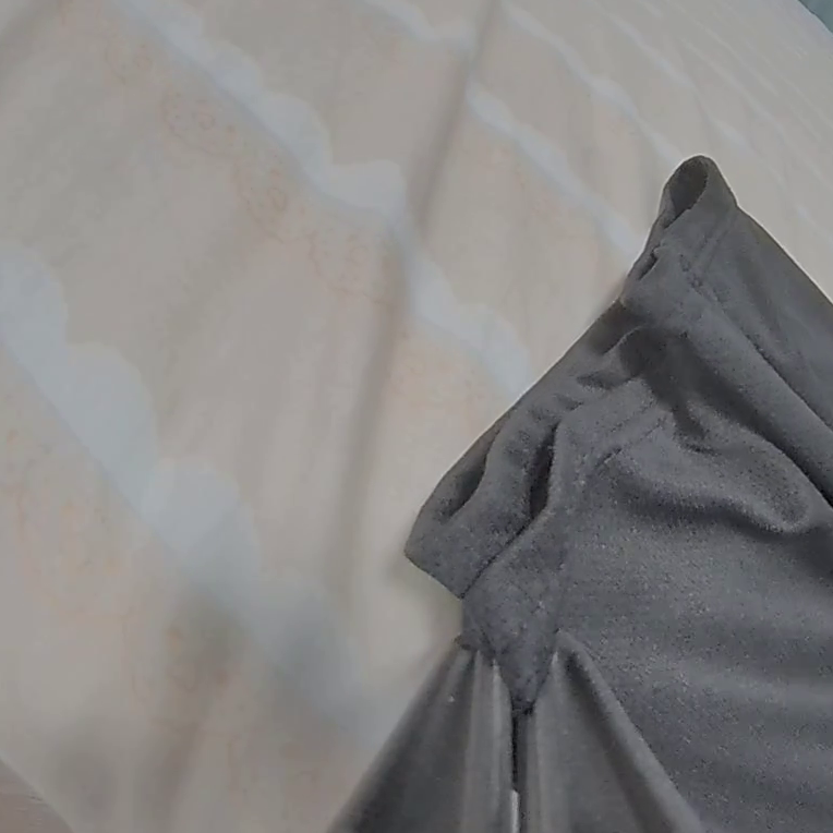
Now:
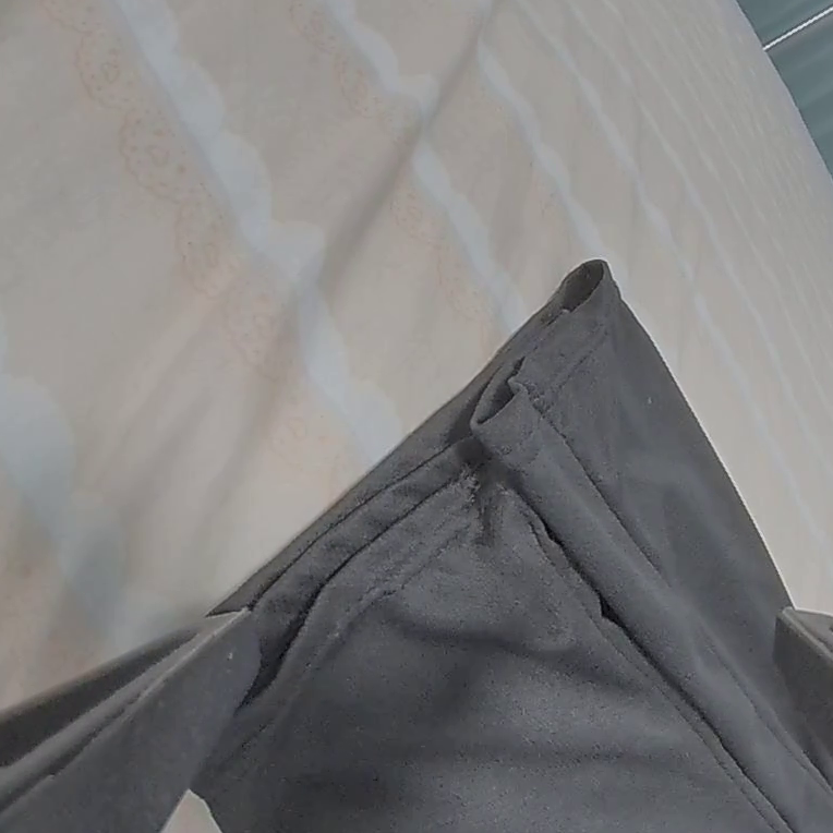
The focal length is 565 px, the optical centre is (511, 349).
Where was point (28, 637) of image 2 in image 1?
[120, 638]
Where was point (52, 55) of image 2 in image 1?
[81, 56]
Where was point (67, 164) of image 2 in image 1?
[112, 140]
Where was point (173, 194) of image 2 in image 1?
[229, 151]
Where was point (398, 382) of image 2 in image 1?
[513, 303]
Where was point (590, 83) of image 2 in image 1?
[623, 21]
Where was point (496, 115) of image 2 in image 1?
[540, 54]
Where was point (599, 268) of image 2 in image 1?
[701, 166]
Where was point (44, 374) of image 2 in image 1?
[112, 336]
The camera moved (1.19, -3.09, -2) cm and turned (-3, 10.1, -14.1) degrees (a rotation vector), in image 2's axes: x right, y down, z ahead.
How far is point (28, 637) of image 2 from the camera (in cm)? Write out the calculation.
Match in image 1: (120, 638)
Lens distortion: too large to triangulate
Depth by eye: about 7.9 cm
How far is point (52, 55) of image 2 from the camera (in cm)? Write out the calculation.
Match in image 1: (81, 56)
Lens distortion: too large to triangulate
Depth by eye: about 10.7 cm
